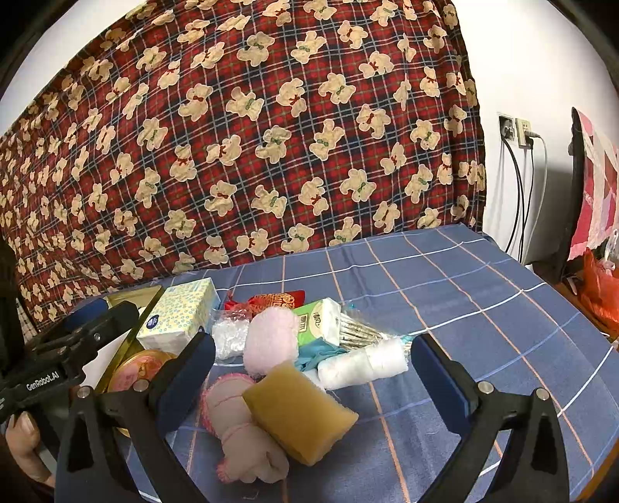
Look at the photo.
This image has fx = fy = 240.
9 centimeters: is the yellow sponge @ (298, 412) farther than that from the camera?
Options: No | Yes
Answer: Yes
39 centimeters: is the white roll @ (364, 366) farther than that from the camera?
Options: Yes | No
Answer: No
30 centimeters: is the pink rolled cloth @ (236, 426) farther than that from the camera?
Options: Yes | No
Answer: No
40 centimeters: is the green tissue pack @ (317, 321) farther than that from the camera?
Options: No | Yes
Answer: No
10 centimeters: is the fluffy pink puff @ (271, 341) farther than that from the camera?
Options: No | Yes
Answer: Yes
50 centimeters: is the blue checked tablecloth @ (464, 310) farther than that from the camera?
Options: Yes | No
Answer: No
